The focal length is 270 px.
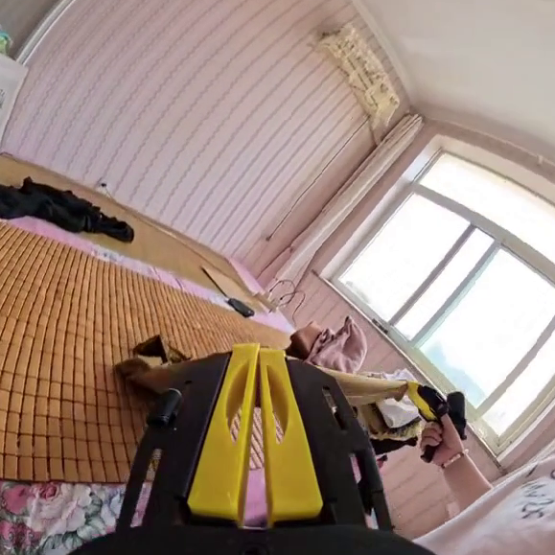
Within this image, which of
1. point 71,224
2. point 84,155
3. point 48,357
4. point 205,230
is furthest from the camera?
point 205,230

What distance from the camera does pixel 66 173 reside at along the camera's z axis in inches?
56.67

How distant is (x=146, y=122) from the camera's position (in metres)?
1.599

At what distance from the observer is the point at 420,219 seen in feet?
8.503

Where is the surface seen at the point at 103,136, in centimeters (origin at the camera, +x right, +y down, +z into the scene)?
(-111.1, -100.3, 148.2)

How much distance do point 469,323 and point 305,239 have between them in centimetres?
158.4

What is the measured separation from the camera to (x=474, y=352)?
174.7cm

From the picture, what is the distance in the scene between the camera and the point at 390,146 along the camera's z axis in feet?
8.871

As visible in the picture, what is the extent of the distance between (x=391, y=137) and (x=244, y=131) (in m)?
1.735

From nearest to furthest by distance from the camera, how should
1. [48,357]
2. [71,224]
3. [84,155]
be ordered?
[48,357]
[71,224]
[84,155]

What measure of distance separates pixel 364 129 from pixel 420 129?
0.911 metres

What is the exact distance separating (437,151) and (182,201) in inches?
116.78

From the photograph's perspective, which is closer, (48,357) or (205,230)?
(48,357)

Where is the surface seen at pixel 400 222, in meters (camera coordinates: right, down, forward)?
(1.265, -0.612, 2.688)

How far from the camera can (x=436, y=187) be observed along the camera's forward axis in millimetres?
2722

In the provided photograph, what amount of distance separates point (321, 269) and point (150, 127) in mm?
1847

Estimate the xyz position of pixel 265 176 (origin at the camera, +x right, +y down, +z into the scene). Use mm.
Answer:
(-90, -856, 2253)

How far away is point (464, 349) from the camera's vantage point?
1.801 m

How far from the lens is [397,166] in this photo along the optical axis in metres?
2.765

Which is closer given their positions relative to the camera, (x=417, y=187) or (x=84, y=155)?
(x=84, y=155)

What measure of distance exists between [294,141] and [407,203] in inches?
54.43

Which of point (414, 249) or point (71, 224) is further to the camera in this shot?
point (414, 249)

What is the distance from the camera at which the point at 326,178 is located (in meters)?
2.578
